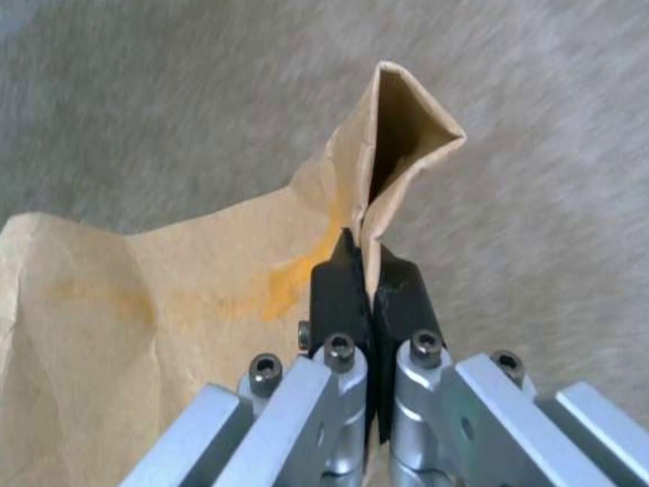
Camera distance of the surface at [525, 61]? Approx. 27.3 centimeters.
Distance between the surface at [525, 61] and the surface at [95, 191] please Approx. 33.5 centimeters.
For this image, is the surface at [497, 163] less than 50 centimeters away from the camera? Yes.
